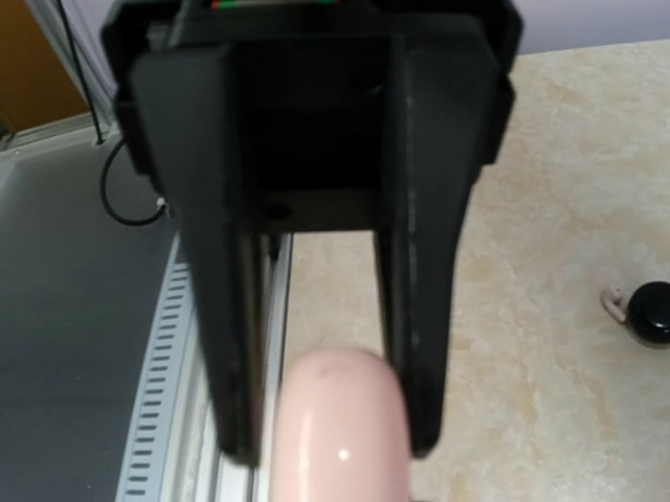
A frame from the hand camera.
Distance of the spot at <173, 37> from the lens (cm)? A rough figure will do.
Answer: 10
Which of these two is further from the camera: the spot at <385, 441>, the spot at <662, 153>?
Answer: spot at <662, 153>
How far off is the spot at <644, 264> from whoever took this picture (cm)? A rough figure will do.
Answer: 40
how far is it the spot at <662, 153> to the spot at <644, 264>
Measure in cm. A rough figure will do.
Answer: 14
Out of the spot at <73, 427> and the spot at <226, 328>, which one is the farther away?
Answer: spot at <73, 427>
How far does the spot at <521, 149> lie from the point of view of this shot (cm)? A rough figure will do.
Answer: 52
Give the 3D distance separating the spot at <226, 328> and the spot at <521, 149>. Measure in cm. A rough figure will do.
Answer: 49
